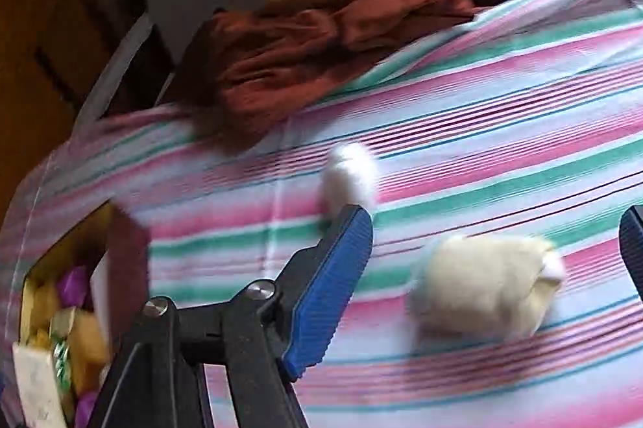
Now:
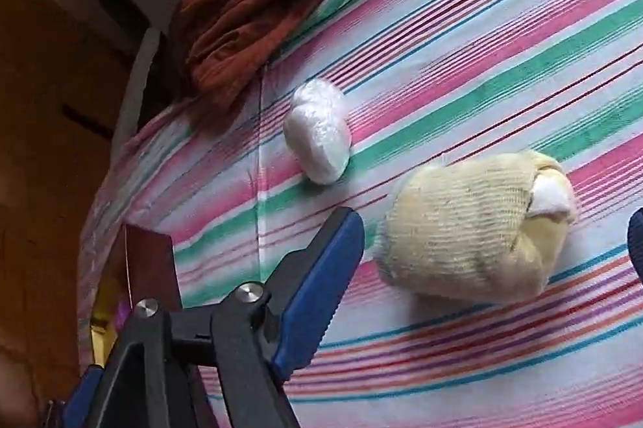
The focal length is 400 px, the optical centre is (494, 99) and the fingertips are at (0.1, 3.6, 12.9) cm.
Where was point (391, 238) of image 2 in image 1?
[430, 281]
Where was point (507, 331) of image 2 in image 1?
[494, 364]
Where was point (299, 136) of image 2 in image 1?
[339, 187]
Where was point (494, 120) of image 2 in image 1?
[503, 212]
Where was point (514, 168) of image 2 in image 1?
[531, 246]
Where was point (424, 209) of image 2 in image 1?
[460, 263]
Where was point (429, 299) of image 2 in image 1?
[435, 334]
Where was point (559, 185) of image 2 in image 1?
[558, 262]
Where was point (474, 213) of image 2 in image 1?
[500, 270]
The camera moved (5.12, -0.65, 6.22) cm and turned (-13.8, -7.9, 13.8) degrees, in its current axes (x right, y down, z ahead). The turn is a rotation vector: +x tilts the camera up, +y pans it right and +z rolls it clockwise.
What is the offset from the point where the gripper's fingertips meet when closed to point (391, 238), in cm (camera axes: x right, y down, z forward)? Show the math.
In image 1: (430, 281)
Lens distortion: noticeable, but triangulation still works here
With the camera's turn undone = (430, 281) rotated by (13.8, 7.9, -13.8) degrees = (519, 177)
Shift in x = 519 - 391 = 128 px
Pixels from centre = 519 - 494 = 25 px
Depth = (focal length · move right - pixels from centre · move ahead) / shift = (400 · 5.12 - 25 · 6.22) / 128 = (2048 - 155.5) / 128 = 1892.5 / 128 = 14.8 cm
Right of the camera ≈ -4.1 cm
Down from the camera ≈ 5.5 cm
From the fingertips = (right, down, depth) - fingertips = (-4.1, 5.5, 14.8) - (0.1, 3.6, 12.9) = (-4.2, 1.9, 1.9) cm
If I closed now, would that point be between the fingertips? no
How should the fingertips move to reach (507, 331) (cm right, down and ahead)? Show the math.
In image 1: (494, 364)
Lens distortion: too large to triangulate
Estimated depth ≈ 14.6 cm
Right of the camera ≈ 0.5 cm
Down from the camera ≈ 9.6 cm
From the fingertips = (right, down, depth) - fingertips = (0.5, 9.6, 14.6) - (0.1, 3.6, 12.9) = (0.4, 6.0, 1.7) cm
If I closed now, would that point be between the fingertips? no
